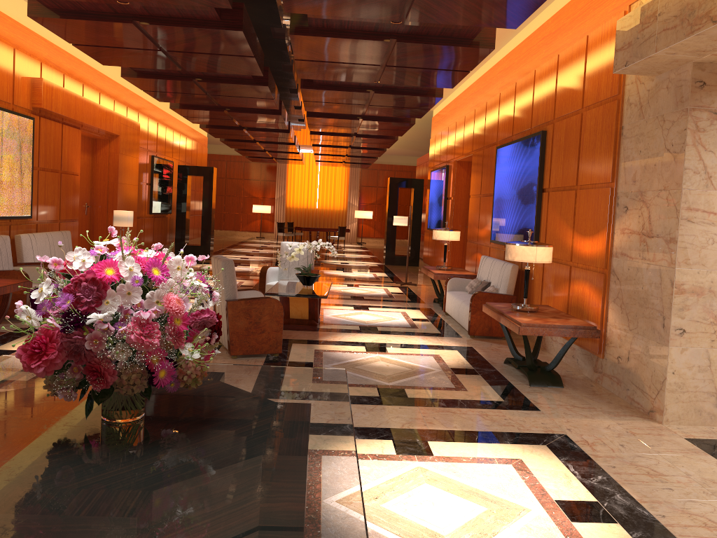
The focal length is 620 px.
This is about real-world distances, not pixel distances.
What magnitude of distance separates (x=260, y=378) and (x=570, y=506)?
1.84 metres

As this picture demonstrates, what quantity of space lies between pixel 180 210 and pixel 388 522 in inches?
604

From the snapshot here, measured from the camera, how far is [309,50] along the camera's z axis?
7012mm

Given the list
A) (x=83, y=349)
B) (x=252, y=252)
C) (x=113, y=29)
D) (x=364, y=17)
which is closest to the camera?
(x=83, y=349)

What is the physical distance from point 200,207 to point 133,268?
66.3ft

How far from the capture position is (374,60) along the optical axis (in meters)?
7.34

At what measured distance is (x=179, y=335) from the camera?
200 cm

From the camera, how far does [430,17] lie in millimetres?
5609

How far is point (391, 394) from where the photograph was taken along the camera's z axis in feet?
16.8

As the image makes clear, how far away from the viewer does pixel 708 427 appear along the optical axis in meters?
4.72

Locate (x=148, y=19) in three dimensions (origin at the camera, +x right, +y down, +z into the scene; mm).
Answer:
(-2152, -2292, 6346)

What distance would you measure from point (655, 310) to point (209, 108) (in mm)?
9427

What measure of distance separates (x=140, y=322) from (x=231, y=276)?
414cm

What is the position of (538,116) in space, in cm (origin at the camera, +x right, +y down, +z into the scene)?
(225, -159, 776)

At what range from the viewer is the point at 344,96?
9.75m

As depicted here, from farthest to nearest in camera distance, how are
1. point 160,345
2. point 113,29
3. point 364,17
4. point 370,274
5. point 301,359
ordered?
point 370,274 → point 113,29 → point 301,359 → point 364,17 → point 160,345

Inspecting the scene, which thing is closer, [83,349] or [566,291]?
[83,349]

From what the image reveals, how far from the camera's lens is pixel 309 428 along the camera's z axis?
214cm

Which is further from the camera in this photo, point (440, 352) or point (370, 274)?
point (370, 274)

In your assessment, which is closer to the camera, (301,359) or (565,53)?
(301,359)

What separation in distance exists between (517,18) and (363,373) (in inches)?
137

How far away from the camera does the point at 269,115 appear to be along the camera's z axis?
1222 cm

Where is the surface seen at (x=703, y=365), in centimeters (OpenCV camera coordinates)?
(263, 92, 473)
